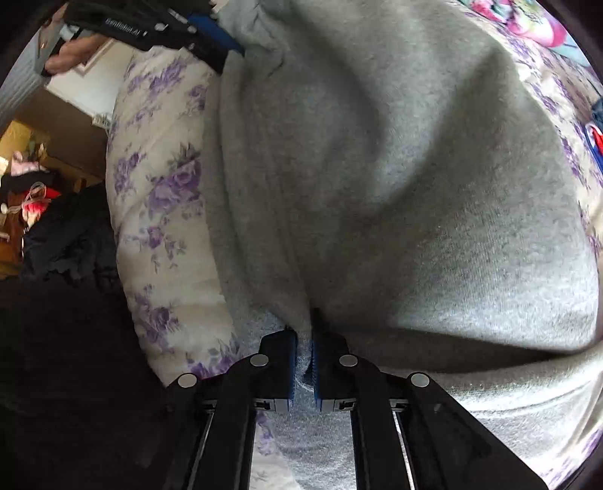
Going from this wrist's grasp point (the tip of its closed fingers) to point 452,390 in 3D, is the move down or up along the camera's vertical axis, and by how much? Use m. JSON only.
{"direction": "down", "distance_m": 0.042}

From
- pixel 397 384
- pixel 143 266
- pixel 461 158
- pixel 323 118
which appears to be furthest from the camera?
pixel 143 266

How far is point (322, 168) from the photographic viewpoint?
0.411 ft

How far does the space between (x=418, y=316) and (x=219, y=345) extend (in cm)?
12.0

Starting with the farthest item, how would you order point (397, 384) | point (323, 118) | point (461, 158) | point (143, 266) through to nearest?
point (143, 266) → point (323, 118) → point (461, 158) → point (397, 384)

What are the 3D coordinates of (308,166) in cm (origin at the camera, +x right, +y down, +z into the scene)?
(0.3, -5.2, 12.7)

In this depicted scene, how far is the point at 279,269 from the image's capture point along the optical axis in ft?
0.39

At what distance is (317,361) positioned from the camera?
0.292 feet

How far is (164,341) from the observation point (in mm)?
139

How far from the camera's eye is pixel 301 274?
0.418 feet

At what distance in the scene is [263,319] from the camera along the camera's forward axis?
0.405 ft

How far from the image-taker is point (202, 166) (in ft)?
0.47

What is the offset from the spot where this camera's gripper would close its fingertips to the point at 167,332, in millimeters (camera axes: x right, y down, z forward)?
(-96, 17, 9)

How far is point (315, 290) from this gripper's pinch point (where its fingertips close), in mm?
19

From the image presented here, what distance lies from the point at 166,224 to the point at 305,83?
5.44 inches

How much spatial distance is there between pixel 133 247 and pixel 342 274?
6.12 inches

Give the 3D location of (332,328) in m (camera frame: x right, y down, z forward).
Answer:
(0.017, 0.039, 0.122)

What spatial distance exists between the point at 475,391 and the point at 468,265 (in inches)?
3.12

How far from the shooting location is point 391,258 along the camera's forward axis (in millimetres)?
116

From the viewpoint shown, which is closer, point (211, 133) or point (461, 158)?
point (461, 158)

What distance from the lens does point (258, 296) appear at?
12.2cm

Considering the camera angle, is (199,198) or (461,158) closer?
(461,158)

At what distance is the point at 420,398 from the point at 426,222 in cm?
8.6

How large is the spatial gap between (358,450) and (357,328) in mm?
76

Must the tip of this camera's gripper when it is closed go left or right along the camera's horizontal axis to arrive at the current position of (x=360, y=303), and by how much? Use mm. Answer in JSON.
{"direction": "right", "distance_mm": 30}

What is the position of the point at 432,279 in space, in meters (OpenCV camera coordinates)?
(0.068, 0.012, 0.108)
